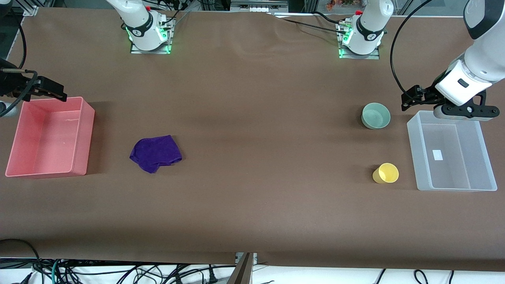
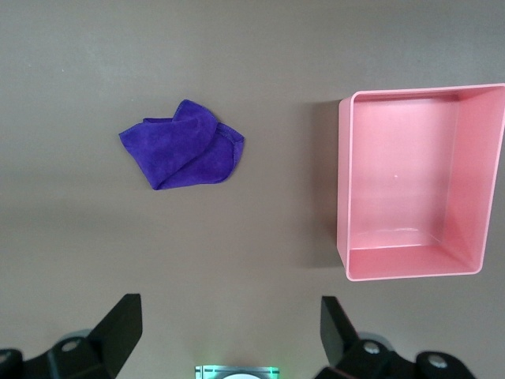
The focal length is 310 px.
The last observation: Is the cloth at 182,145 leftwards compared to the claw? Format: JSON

{"estimate": true}

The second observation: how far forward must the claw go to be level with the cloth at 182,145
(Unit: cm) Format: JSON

{"estimate_cm": 38.7}

